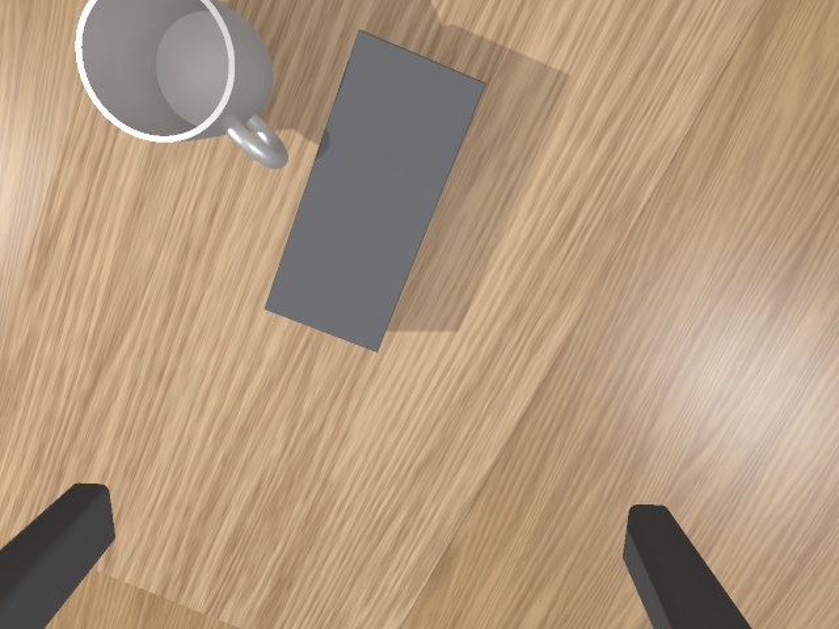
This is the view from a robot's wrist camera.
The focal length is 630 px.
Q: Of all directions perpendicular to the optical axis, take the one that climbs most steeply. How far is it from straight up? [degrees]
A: 73°
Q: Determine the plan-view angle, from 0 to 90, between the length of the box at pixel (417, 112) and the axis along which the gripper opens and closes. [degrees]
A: 70°
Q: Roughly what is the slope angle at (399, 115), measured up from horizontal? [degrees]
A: 0°
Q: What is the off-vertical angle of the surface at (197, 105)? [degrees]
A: 90°
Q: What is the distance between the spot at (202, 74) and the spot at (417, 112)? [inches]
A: 6 inches
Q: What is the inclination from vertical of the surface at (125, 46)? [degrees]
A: 2°
